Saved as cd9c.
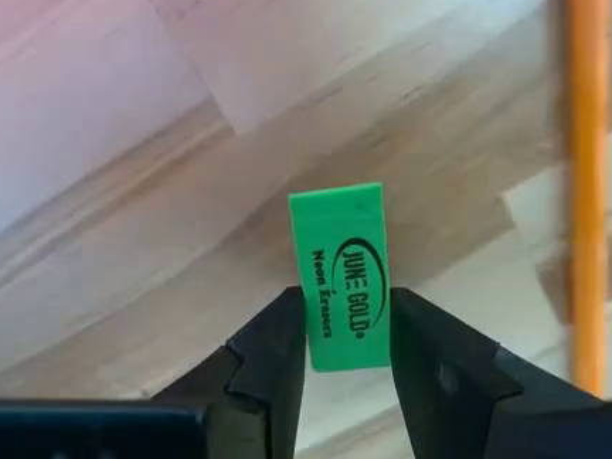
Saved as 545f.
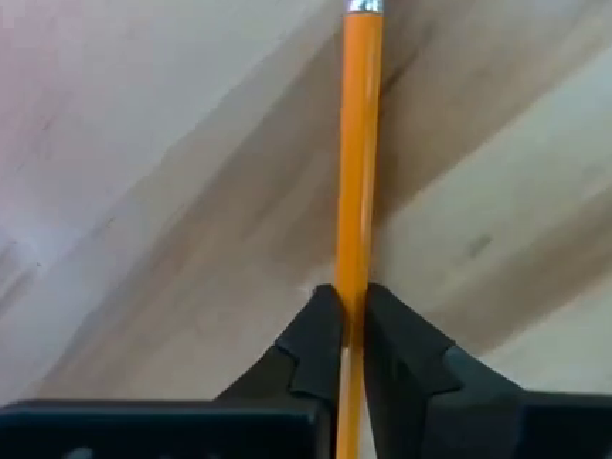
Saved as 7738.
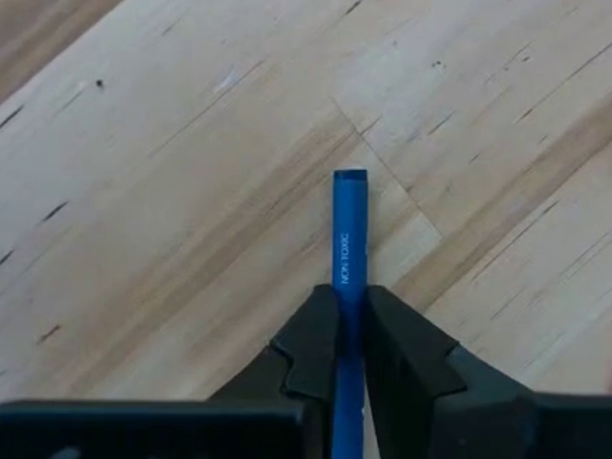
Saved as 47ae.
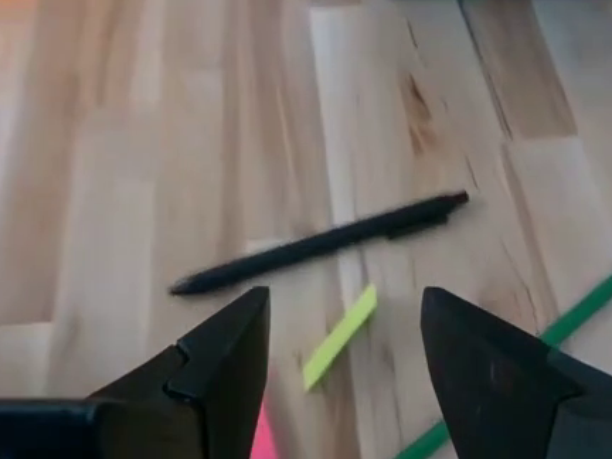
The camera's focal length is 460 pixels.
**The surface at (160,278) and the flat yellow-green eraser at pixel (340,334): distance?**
9.0 centimetres

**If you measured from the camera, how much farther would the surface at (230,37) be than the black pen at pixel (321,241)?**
5.8 centimetres

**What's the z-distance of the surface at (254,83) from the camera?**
25.7 centimetres

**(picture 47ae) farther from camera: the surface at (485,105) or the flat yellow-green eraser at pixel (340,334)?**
the surface at (485,105)

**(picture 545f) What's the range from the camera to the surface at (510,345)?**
11.6 centimetres

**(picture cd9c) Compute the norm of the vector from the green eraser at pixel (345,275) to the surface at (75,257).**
7.3 centimetres

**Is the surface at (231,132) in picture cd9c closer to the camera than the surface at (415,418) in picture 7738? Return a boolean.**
false

